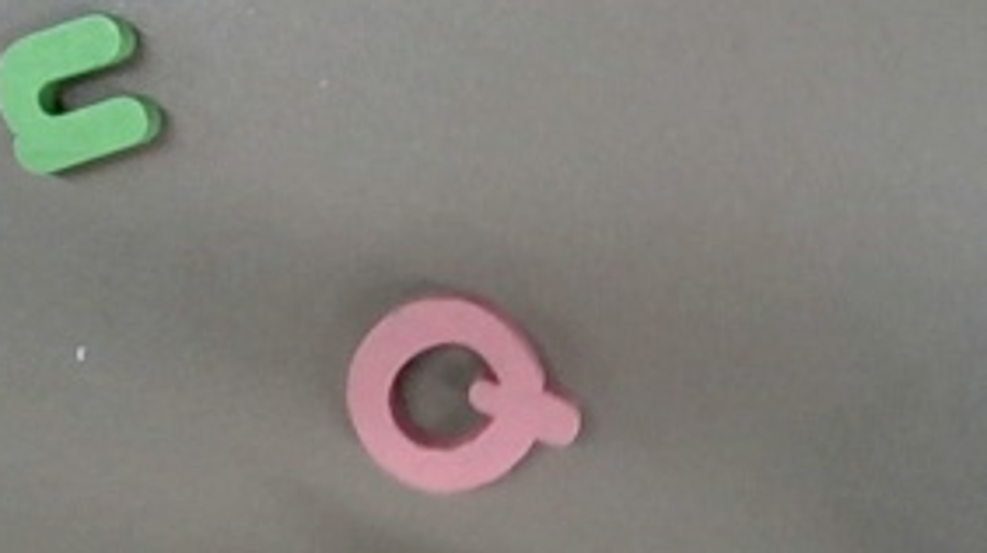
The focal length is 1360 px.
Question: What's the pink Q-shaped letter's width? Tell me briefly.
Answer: Approximately 3.3 centimeters.

